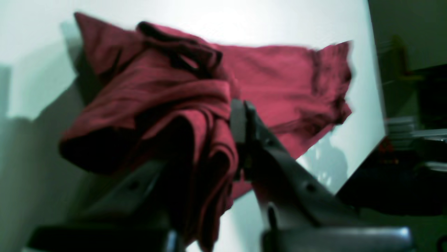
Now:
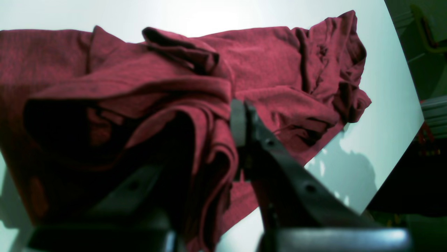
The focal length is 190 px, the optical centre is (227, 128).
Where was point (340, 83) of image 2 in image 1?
[334, 94]
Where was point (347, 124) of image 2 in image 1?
[334, 126]
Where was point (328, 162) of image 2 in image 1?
[320, 150]
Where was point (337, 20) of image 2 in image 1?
[336, 47]
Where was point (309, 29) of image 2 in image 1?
[318, 51]
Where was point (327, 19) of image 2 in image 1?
[329, 44]
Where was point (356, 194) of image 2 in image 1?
[335, 178]
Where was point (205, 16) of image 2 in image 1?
[258, 32]
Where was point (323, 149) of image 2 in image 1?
[316, 143]
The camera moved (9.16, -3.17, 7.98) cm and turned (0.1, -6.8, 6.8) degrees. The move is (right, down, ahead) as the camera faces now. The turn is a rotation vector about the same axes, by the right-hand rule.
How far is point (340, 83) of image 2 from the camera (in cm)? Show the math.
Match in image 1: (334, 94)
Lens distortion: small
With the camera's turn undone = (334, 94) rotated by (-0.1, 6.8, -6.8) degrees = (361, 77)
Shift in x = 361 - 340 = 21 px
Pixels from centre = 361 - 227 = 134 px
Depth = (focal length * move right - pixels from centre * move ahead) / shift = (190 * 9.16 - 134 * 7.98) / 21 = (1740.4 - 1069.32) / 21 = 671.08 / 21 = 32.0 cm
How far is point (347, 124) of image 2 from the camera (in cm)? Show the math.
Match in image 1: (334, 126)
Lens distortion: small
With the camera's turn undone = (334, 126) rotated by (-0.1, 6.8, -6.8) degrees = (365, 111)
Shift in x = 365 - 347 = 18 px
Pixels from centre = 365 - 227 = 138 px
Depth = (focal length * move right - pixels from centre * move ahead) / shift = (190 * 9.16 - 138 * 7.98) / 18 = (1740.4 - 1101.24) / 18 = 639.16 / 18 = 35.5 cm
